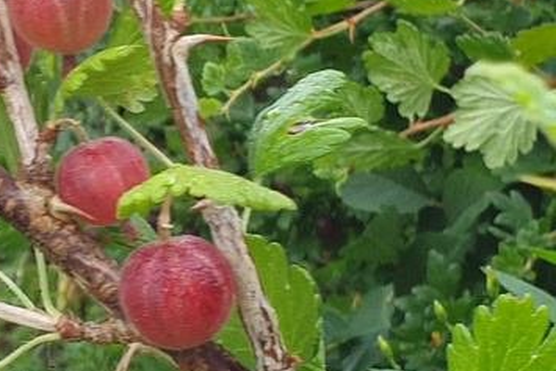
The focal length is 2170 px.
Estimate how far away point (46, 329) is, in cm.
39.0
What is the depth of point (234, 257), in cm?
37.9
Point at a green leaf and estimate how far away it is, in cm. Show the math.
Pixel: (201, 190)
Edge pixels: (126, 193), (293, 201)
Span in pixels = √((293 - 126)² + (201 - 193)²) = 167 px
Actual span ≈ 2.7 cm
Distance = focal length · actual span / span in pixels = 2170 · 2.7 / 167 = 35.1 cm
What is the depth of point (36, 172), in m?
0.379
